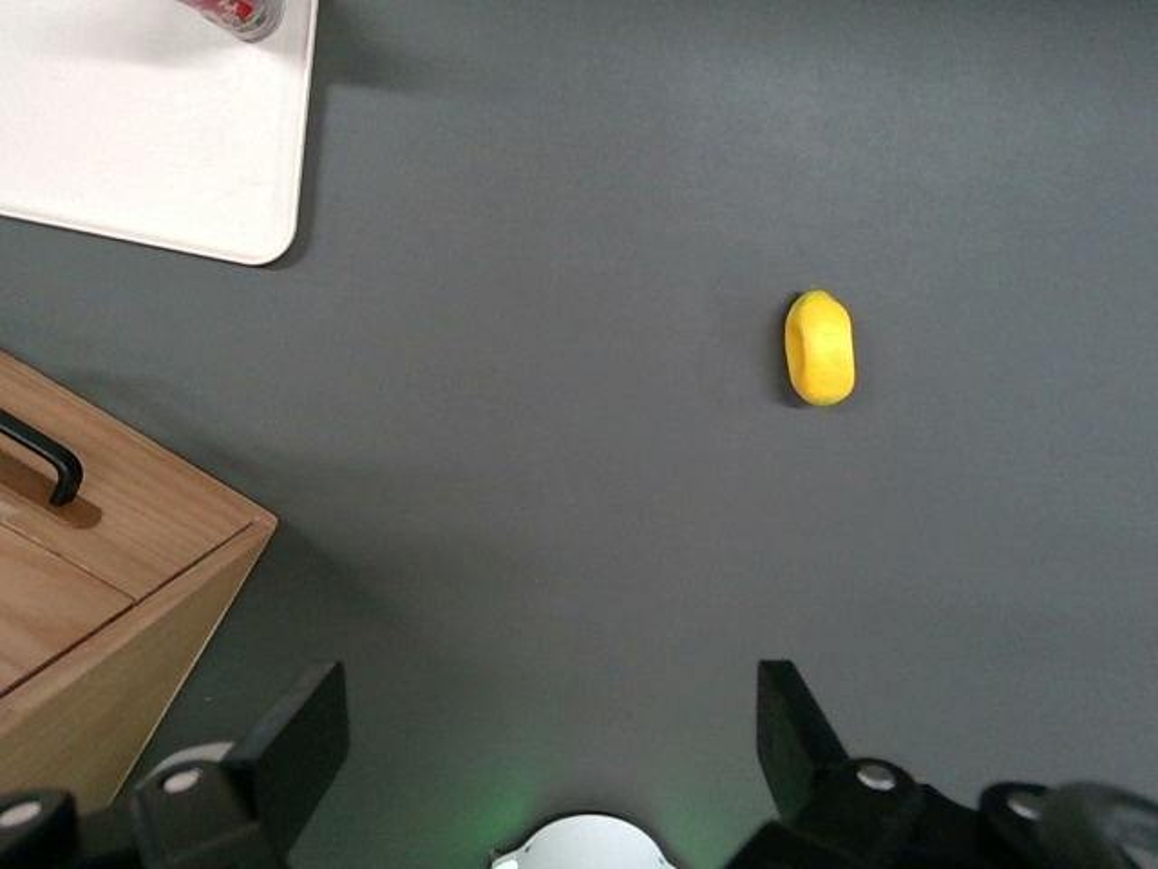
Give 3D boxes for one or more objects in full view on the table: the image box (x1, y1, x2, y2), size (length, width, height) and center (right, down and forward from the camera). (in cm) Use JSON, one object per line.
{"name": "yellow toy", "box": [785, 288, 856, 406], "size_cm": [8.1, 4.2, 5.1], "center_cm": [17.4, -6.5, 51.7]}

